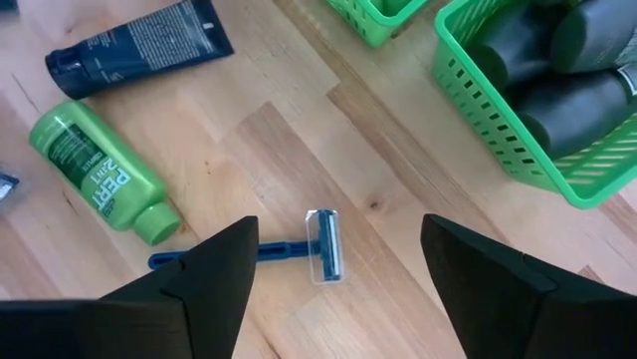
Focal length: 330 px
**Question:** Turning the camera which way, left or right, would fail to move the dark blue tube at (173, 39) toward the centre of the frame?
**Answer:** Right

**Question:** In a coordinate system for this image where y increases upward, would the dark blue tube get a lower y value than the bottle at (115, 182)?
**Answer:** No

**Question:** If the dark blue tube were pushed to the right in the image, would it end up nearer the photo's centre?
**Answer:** Yes

